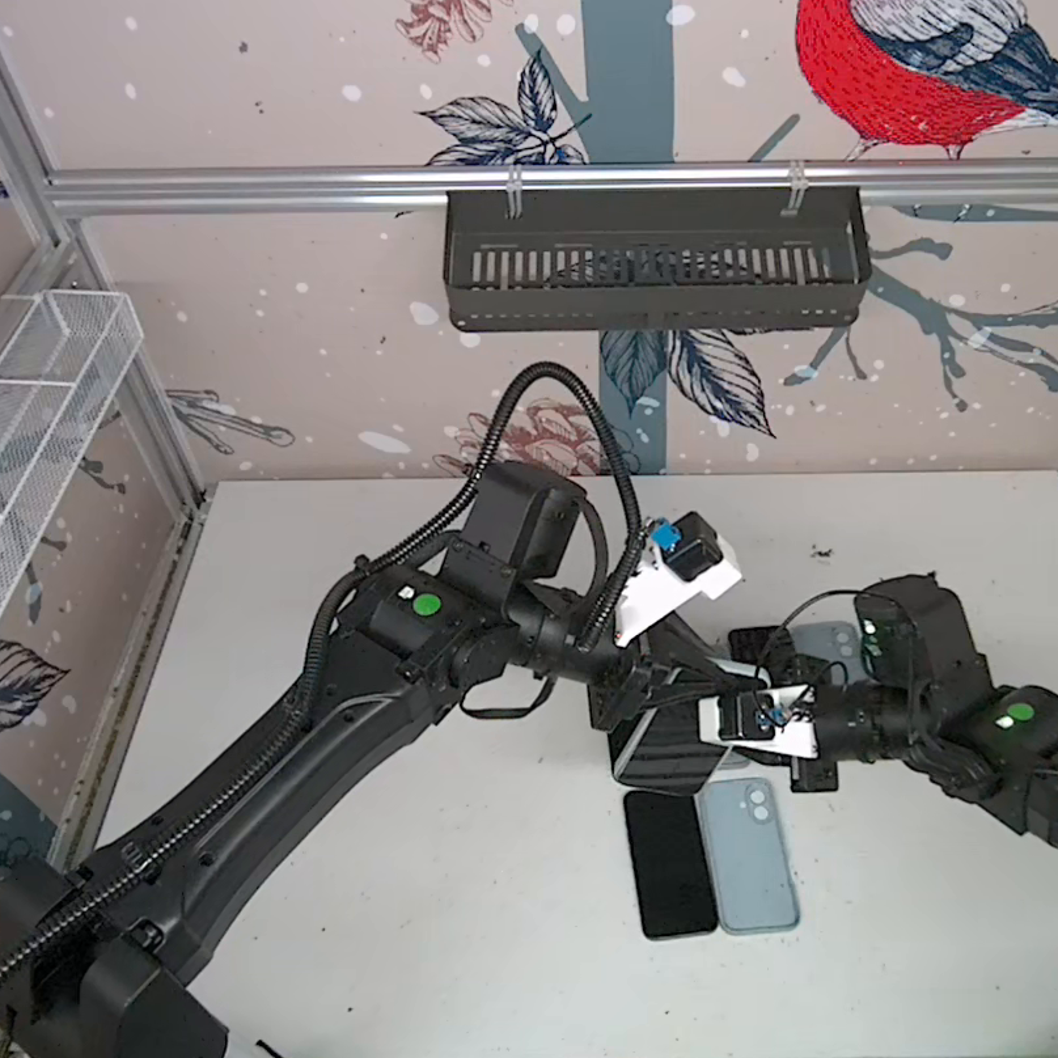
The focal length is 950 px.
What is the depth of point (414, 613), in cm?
53.5
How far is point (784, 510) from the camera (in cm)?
121.8
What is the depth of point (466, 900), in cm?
89.5
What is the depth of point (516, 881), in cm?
90.5
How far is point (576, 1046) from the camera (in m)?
0.807
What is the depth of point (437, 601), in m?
0.540
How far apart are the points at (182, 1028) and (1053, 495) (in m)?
1.175
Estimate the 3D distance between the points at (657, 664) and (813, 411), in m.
0.719
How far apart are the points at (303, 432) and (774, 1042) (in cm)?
89.4
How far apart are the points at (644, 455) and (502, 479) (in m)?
0.716
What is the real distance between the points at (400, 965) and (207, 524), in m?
0.640
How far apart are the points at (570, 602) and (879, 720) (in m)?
0.240
